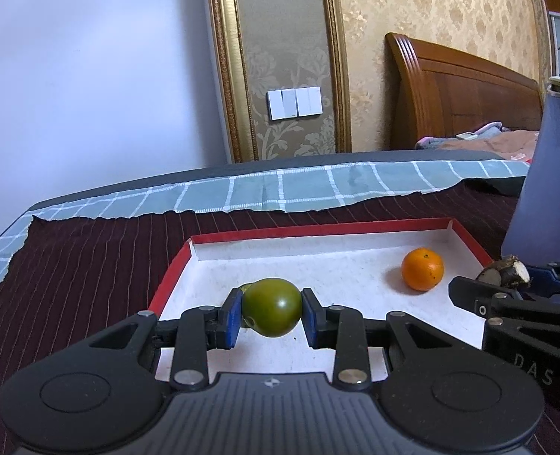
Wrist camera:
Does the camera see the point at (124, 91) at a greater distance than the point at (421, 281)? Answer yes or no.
yes

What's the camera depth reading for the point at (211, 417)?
4.6 centimeters, roughly.

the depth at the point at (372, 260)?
That's 29.2 centimeters.

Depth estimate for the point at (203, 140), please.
About 84.6 centimeters.

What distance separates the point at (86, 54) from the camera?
The point at (86, 54) sits about 57.8 centimeters away.

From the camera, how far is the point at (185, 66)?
Roughly 71.4 centimeters.

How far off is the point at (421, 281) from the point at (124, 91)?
Roughly 88.8 centimeters.

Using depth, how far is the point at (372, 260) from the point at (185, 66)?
About 77.5 centimeters.

